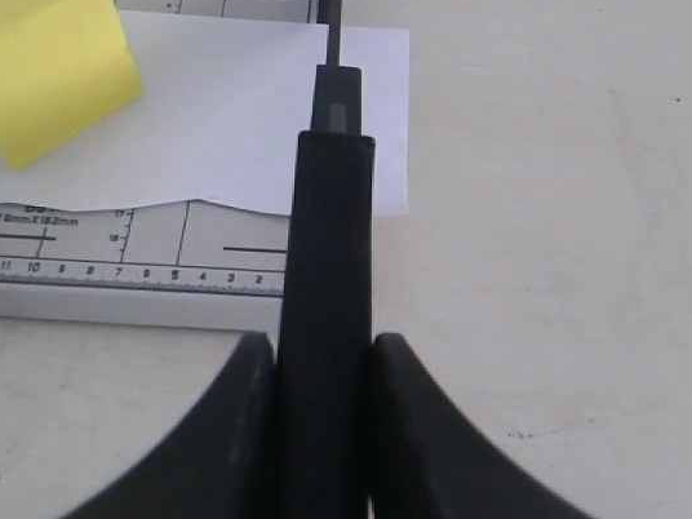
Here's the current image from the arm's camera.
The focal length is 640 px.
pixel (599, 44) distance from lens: 33.9 cm
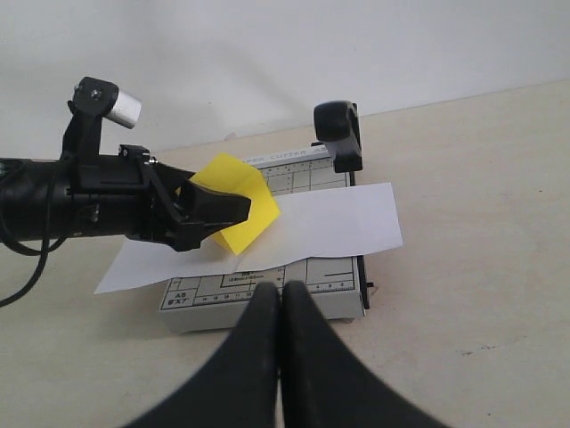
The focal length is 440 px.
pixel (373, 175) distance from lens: 53.2 cm
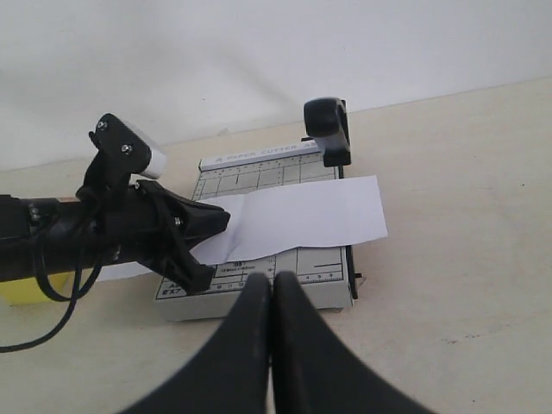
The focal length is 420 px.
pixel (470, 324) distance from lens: 33.8 cm
